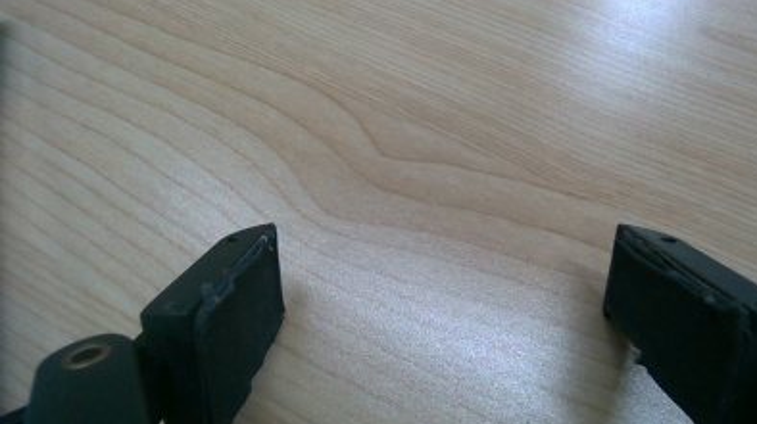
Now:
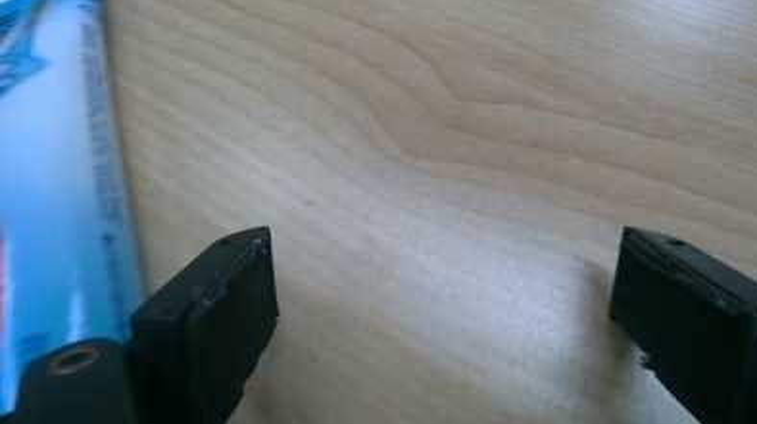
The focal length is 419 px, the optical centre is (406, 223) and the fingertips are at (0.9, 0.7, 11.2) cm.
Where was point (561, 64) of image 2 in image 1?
[491, 123]
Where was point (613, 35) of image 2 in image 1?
[541, 96]
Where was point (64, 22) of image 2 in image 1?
out of view
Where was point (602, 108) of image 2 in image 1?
[531, 169]
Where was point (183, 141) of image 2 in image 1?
[72, 195]
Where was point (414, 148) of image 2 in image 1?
[334, 209]
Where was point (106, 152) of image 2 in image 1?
out of view
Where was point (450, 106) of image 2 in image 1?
[375, 164]
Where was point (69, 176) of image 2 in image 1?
out of view
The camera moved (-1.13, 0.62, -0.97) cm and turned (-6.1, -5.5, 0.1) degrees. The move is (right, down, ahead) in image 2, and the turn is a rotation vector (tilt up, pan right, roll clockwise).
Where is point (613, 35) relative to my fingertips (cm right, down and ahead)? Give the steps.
Same point in image 1: (541, 96)
Lens distortion: small
Without the rotation = (541, 96) rotated by (6.1, 5.5, -0.1) degrees = (593, 39)
Parallax in x = 593 - 613 = -20 px
Pixels from centre = 593 - 406 = 187 px
Depth = (focal length * move right - pixels from centre * move ahead) / parallax = (419 * (-1.13) - 187 * (-0.97)) / (-20) = (-473.47 - (-181.39)) / (-20) = -292.08 / (-20) = 14.6 cm
Right of the camera = (x - centre x) * depth / focal length = (613 - 406) * 14.6 / 419 = 7.2 cm
Down from the camera = (y - centre y) * depth / focal length = (35 - 223) * 14.6 / 419 = -6.6 cm
From the fingertips = (right, down, depth) - fingertips = (7.2, -6.6, 14.6) - (0.9, 0.7, 11.2) = (6.3, -7.3, 3.4) cm
If I closed now, would that point be between the fingertips? no
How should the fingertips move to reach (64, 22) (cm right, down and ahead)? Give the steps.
Same point in image 1: out of view, so can't triangulate
Depth by eye: about 13.6 cm
Right of the camera = (x - centre x) * depth / focal length = (64 - 406) * 13.6 / 419 = -11.1 cm
Down from the camera = (y - centre y) * depth / focal length = (22 - 223) * 13.6 / 419 = -6.5 cm
From the fingertips = (right, down, depth) - fingertips = (-11.1, -6.5, 13.6) - (0.9, 0.7, 11.2) = (-12.0, -7.2, 2.4) cm
If I closed now, would that point be between the fingertips? no
